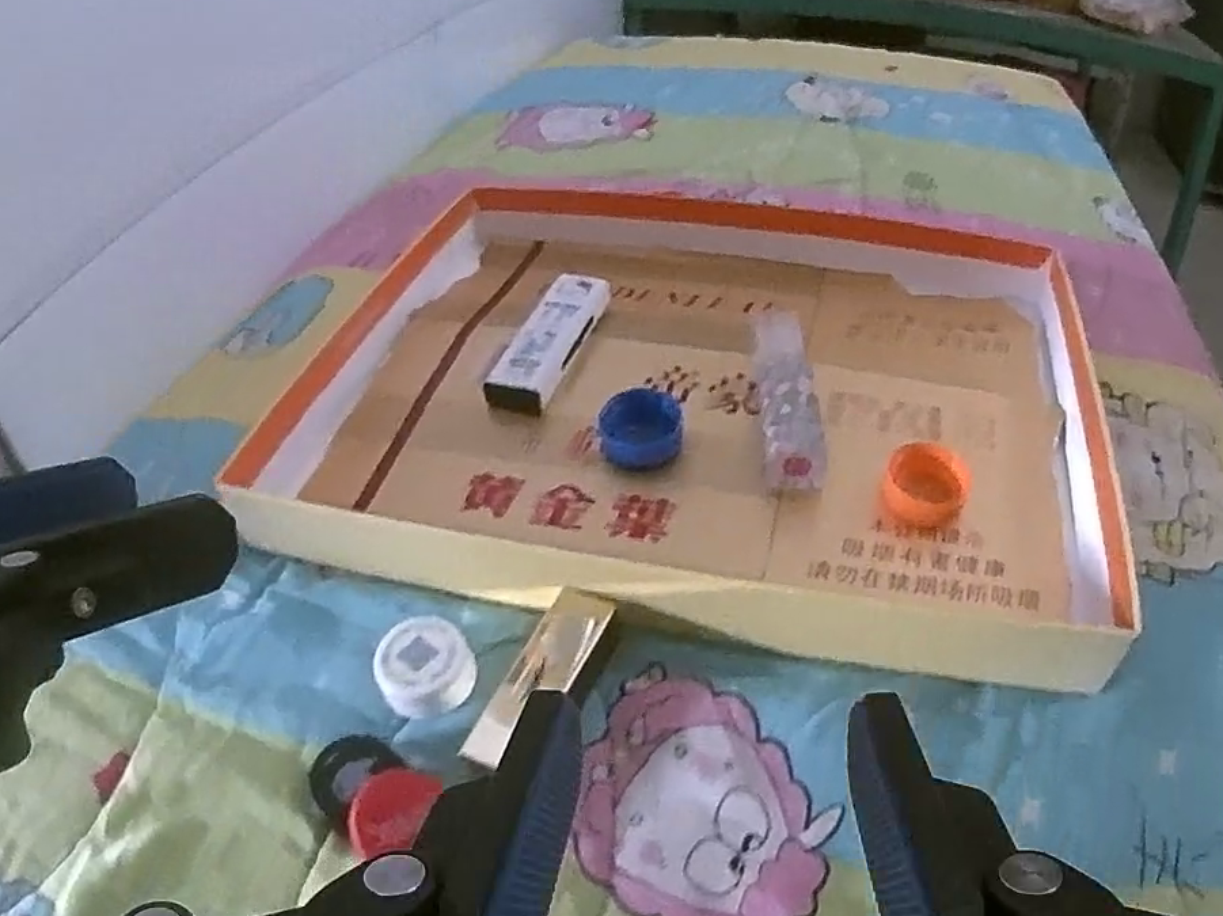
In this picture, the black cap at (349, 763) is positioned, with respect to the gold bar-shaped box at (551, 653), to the left.
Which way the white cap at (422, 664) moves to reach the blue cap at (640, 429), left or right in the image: right.
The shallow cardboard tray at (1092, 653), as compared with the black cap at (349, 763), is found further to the right in the image.
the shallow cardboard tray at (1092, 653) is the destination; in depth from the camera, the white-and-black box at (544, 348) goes closer
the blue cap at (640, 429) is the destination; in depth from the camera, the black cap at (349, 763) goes farther
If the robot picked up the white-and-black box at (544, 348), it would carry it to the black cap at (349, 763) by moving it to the left in the frame.
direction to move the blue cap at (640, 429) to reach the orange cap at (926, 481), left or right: right
